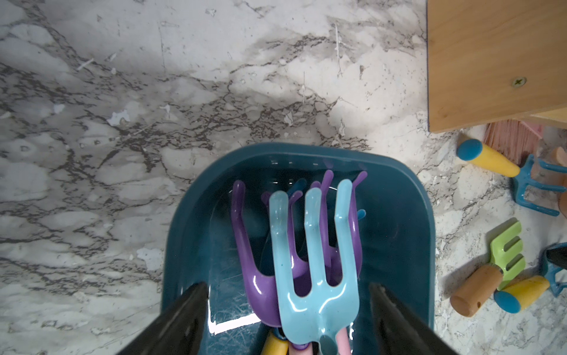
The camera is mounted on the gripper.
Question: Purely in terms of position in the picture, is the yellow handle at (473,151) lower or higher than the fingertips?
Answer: higher

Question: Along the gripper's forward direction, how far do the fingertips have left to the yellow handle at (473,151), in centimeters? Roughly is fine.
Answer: 16

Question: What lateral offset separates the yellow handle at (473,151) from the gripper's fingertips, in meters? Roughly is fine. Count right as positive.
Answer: 0.22

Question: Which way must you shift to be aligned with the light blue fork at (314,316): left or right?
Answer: right

